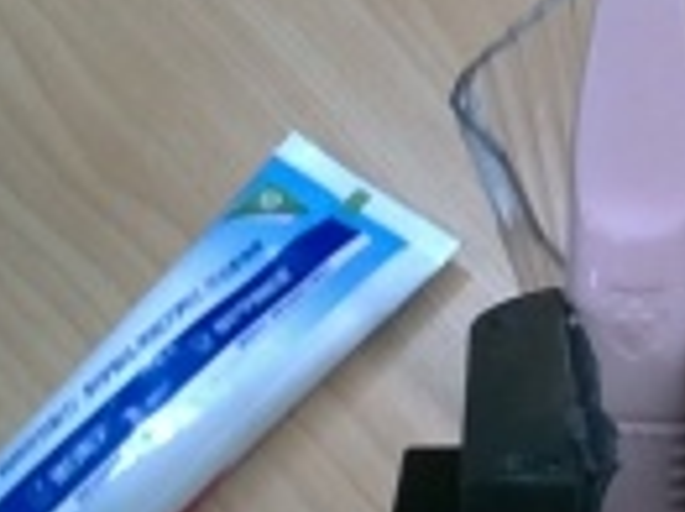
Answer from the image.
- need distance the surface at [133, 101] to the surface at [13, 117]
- Just about 3.6cm.
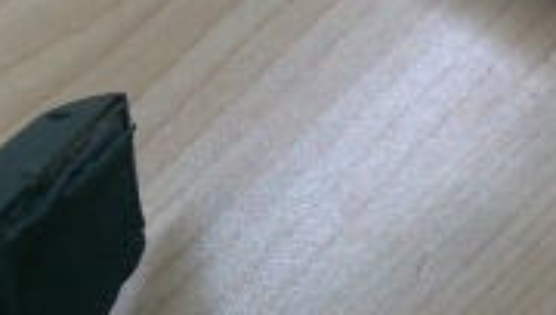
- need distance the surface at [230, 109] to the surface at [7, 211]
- Just about 6.1cm.
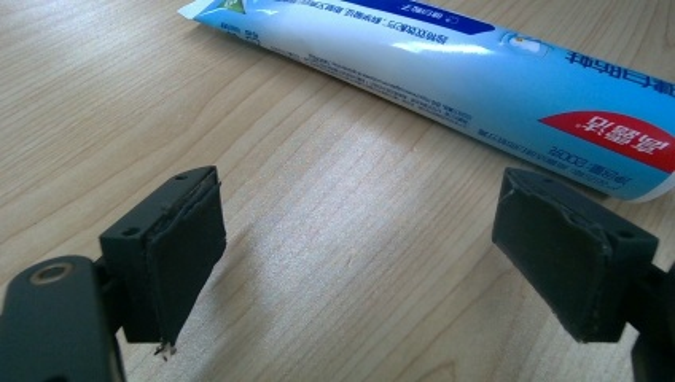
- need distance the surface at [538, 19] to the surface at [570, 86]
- Just about 8.6cm.
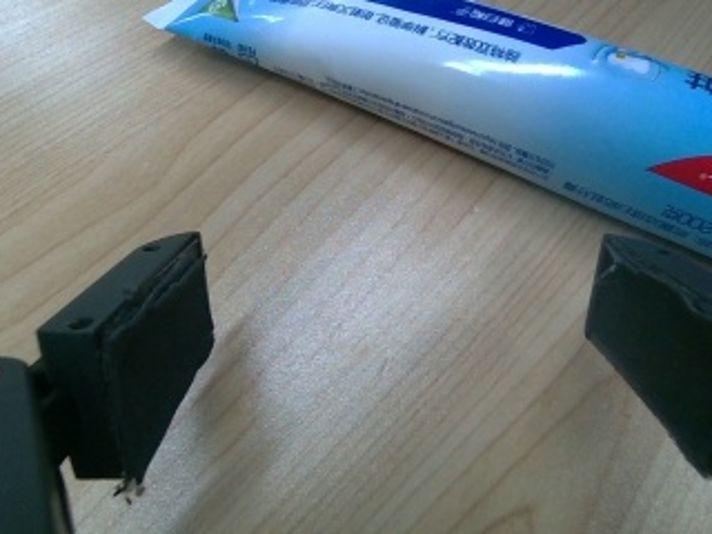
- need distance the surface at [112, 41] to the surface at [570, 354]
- Just about 17.0cm.
